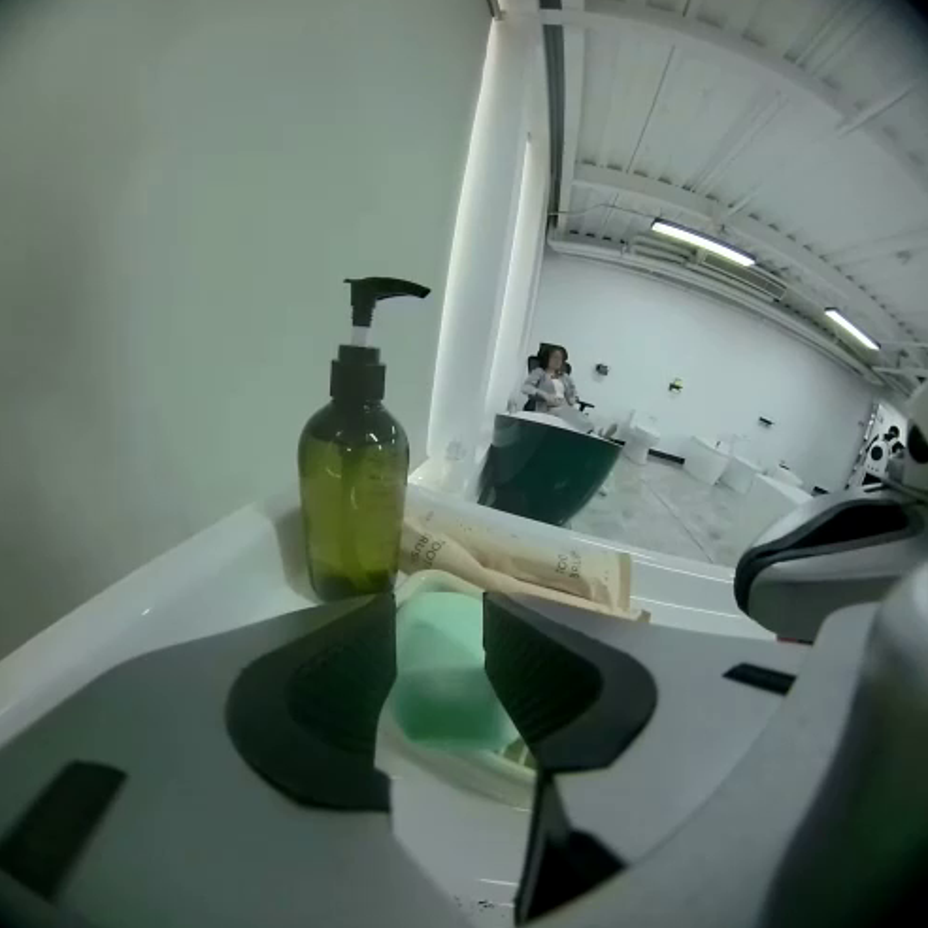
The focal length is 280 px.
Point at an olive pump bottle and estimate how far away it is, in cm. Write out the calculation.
Position in the image: (355, 455)
Opposite edges: (301, 432), (406, 444)
Apparent size = √((406 − 301)² + (444 − 432)²) = 106 px
Actual size ≈ 5.1 cm
Distance = focal length × actual size / apparent size = 280 × 5.1 / 106 = 13.5 cm
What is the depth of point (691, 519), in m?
1.967
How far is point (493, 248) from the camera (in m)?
0.816
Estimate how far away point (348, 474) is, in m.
0.124
